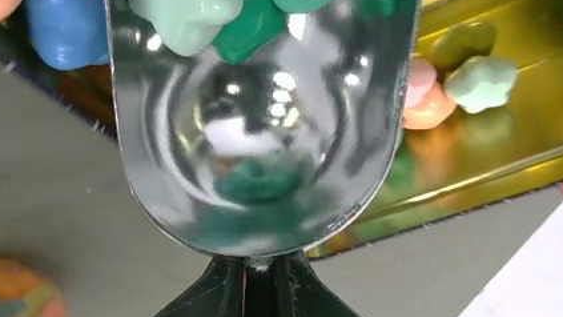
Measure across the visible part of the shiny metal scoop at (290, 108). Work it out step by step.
Real size ≈ 6.0 cm
Endpoints: (116, 107), (400, 109)
Size in the image = √((400 - 116)² + (109 - 107)²) = 284 px
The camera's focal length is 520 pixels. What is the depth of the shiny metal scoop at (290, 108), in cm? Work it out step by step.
Distance from the camera = focal length · real size / size in the image = 520 · 6.0 / 284 = 11.0 cm
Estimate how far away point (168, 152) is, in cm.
11.4
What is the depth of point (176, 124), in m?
0.11
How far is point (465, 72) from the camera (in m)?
0.18
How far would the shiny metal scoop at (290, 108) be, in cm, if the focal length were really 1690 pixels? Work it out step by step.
Distance from the camera = focal length · real size / size in the image = 1690 · 6.0 / 284 = 35.7 cm
